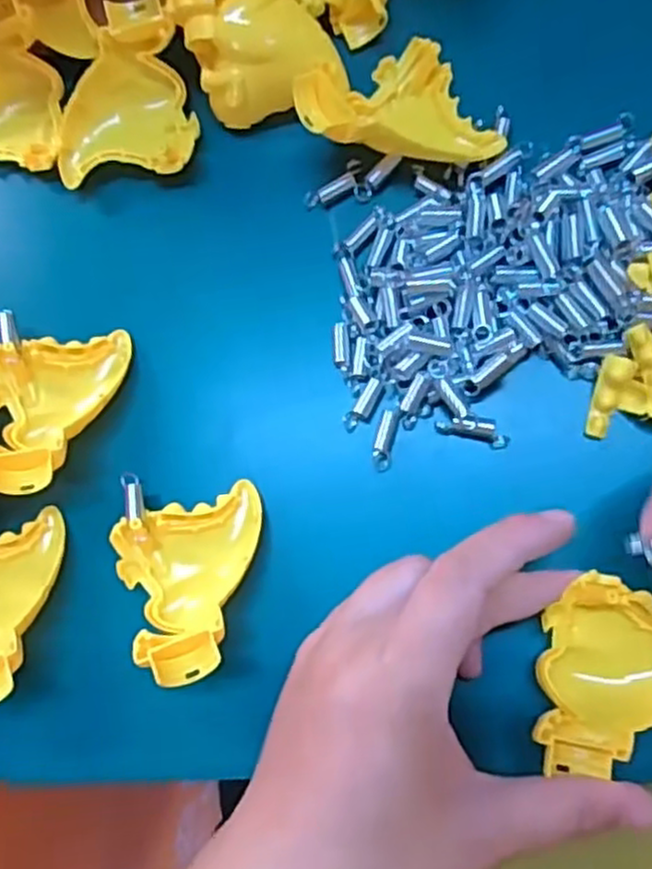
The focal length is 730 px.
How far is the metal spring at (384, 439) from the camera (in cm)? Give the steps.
Edge pixels: (393, 408), (377, 470)
True size: about 2.5 cm
Size in the image = sqrt((393 - 377)^2 + (470 - 408)^2) = 64 px
Distance from the camera = focal length * true size / size in the image = 730 * 2.5 / 64 = 28.5 cm
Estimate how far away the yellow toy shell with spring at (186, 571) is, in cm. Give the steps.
Edge pixels: (177, 503), (177, 688)
True size: about 6.9 cm
Size in the image = 688 - 503 = 185 px
Distance from the camera = focal length * true size / size in the image = 730 * 6.9 / 185 = 27.2 cm
